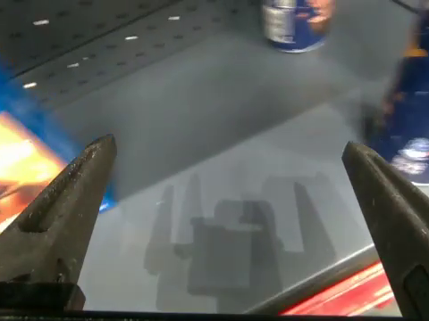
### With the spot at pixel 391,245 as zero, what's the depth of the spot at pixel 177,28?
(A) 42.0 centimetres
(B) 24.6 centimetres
B

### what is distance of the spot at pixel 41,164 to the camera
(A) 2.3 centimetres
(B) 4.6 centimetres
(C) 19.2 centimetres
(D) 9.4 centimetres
C

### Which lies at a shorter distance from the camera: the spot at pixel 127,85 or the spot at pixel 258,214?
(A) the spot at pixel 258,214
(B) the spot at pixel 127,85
A

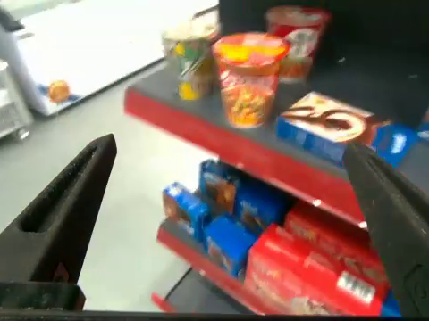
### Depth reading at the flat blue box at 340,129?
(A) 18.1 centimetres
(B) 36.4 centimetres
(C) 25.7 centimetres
B

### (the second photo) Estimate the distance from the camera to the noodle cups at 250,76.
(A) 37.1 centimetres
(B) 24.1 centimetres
A

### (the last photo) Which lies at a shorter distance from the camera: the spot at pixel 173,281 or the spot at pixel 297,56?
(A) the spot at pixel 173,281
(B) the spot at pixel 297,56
B

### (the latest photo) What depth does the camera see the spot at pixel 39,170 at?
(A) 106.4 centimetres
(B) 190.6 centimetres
B

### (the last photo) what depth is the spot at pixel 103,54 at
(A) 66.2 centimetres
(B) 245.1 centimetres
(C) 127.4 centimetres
B

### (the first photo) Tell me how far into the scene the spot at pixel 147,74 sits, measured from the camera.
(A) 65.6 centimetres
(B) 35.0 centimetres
B

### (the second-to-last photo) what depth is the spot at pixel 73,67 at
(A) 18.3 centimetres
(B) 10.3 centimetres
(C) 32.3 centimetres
C

